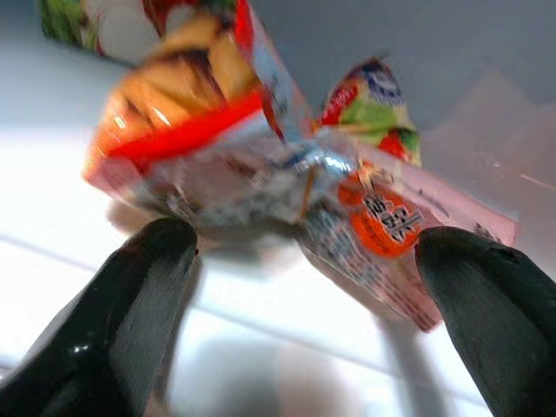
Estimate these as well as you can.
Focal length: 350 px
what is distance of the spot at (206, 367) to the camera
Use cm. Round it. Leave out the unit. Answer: 9
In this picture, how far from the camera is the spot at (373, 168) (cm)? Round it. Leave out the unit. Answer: 11
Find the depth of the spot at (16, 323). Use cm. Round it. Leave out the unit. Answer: 8
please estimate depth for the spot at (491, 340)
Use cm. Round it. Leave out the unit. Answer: 7
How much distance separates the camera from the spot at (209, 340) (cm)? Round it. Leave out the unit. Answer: 10
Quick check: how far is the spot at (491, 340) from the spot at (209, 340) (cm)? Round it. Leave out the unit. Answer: 7
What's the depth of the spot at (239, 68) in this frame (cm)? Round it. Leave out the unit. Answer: 9
